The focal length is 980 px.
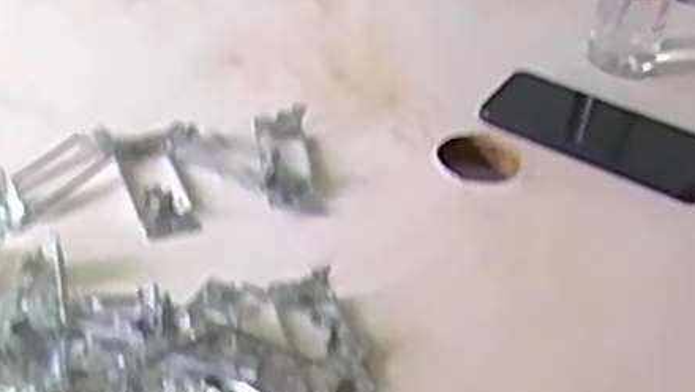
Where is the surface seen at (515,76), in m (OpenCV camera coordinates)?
(0.129, -0.091, 0.751)

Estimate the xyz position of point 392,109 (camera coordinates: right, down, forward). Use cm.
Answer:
(3.3, -6.4, 72.6)

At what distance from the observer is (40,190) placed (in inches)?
24.89

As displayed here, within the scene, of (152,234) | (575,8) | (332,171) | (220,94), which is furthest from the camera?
(575,8)

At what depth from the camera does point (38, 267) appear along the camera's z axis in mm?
543

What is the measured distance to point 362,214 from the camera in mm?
631

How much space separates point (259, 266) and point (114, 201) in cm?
11.4

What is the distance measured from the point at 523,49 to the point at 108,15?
34.7 cm

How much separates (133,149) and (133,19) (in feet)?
0.62

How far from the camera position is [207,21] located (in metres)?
0.81

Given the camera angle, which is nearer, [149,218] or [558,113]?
[149,218]

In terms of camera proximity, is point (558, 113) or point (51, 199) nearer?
point (51, 199)

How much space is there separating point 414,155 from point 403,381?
20.0 cm

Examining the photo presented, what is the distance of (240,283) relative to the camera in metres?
0.57

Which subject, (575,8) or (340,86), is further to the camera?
(575,8)

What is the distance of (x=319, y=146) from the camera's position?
2.262 ft

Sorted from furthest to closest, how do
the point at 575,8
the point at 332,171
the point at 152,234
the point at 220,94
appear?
the point at 575,8 → the point at 220,94 → the point at 332,171 → the point at 152,234

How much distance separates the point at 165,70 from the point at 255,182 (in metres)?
0.17

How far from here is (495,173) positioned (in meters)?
0.72

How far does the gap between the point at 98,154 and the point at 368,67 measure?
23.1cm

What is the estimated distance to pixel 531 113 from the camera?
73.7 cm

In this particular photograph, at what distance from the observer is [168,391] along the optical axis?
1.547ft

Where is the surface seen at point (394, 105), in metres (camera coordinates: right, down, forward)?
(0.035, -0.068, 0.731)
